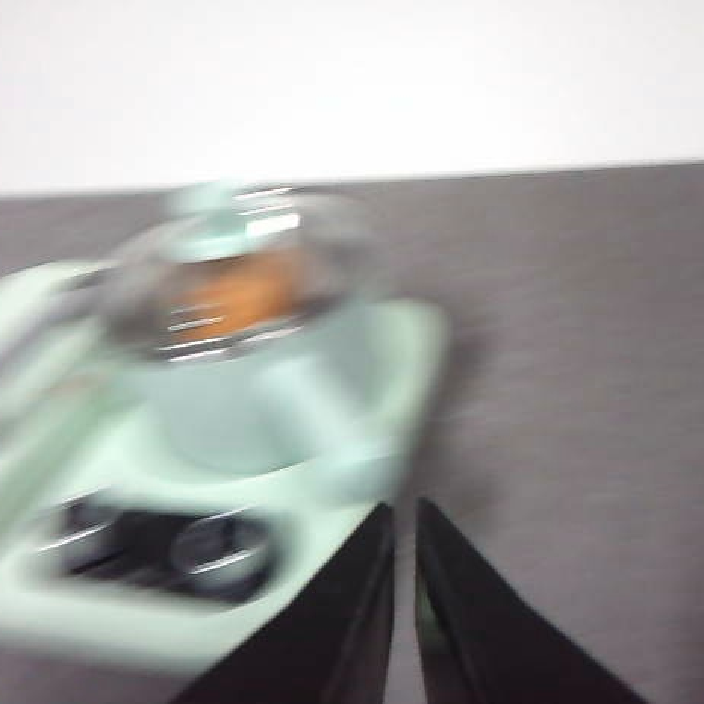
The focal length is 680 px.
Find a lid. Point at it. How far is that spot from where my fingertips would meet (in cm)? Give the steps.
Where the fingertips would meet: at (406, 525), depth ≈ 12.3 cm
Lid: at (246, 264), depth ≈ 36.7 cm
Forward = object depth − fingertip depth = 36.7 − 12.3 = 24.4 cm
Right of the fingertips ≈ -8.5 cm
Down from the fingertips ≈ -8.2 cm
Total distance = √(forward² + right² + down²) = √(24.4² + (-8.5)² + (-8.2)²) = 27.1 cm
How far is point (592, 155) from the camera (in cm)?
70.7
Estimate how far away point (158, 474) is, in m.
0.382
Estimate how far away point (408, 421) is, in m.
0.403
